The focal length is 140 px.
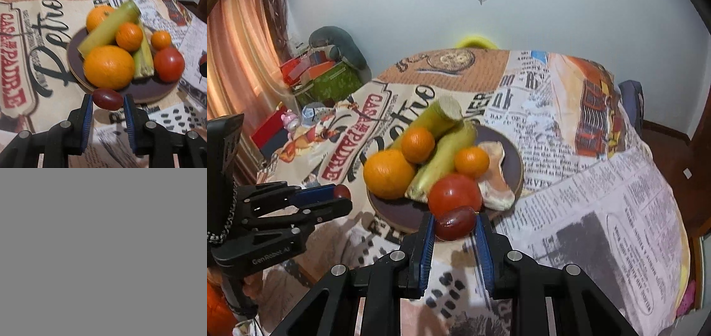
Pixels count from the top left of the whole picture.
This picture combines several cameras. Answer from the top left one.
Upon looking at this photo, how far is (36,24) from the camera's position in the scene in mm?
267

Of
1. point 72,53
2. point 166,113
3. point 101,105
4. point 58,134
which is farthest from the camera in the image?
point 72,53

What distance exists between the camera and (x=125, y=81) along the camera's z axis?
165 mm

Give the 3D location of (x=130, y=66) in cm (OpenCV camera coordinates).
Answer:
(3.3, -2.1, 16.4)

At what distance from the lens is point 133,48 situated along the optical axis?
173mm

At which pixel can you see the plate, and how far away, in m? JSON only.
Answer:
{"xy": [74, 55], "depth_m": 0.207}

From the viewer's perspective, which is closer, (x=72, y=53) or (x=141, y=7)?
(x=72, y=53)

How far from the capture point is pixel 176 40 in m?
0.26

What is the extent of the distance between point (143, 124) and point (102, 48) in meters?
0.11

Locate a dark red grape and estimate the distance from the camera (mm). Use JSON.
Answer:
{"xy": [107, 99], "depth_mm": 119}

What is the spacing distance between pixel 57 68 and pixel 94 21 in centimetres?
9.8

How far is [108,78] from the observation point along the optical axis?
155 millimetres

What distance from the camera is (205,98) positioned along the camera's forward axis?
19.6cm

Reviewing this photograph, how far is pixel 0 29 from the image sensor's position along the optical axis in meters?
0.23

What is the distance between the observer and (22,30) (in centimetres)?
25.4

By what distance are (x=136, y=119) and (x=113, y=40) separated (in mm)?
130

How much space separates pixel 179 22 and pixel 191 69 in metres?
0.16

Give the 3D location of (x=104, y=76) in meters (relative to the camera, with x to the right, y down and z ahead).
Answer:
(0.001, -0.008, 0.155)

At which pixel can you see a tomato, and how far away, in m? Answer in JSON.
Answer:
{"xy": [169, 64], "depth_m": 0.168}

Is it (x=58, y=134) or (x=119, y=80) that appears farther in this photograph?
(x=119, y=80)
